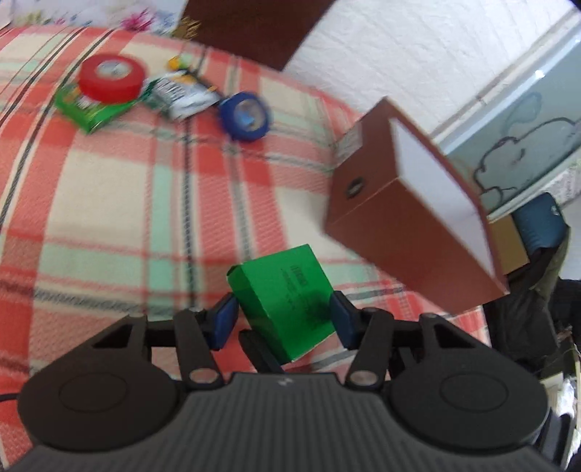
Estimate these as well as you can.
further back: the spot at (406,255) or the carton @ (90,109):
spot at (406,255)
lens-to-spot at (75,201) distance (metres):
0.155
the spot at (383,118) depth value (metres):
0.280
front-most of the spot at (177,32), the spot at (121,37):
spot at (121,37)
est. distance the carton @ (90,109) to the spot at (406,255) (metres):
0.344
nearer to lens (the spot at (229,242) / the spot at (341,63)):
spot at (229,242)
